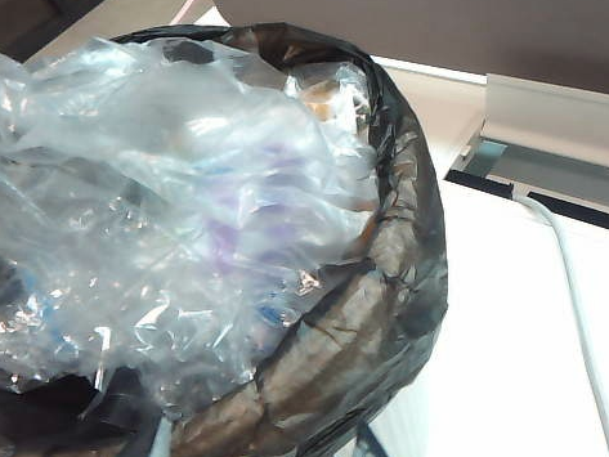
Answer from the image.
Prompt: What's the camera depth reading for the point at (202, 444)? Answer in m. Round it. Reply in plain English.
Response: I'd say 0.18 m.

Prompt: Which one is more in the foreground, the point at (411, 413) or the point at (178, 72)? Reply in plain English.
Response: The closer one is the point at (178, 72).

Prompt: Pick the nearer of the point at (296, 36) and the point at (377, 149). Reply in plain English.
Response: That's the point at (377, 149).

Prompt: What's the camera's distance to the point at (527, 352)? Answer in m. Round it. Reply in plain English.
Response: Somewhere near 0.43 m.

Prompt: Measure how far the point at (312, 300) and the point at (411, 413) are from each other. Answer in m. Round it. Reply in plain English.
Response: ~0.25 m

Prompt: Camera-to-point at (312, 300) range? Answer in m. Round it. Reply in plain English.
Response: Around 0.21 m.

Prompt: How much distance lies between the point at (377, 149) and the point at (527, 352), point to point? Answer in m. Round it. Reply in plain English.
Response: My estimate is 0.27 m.

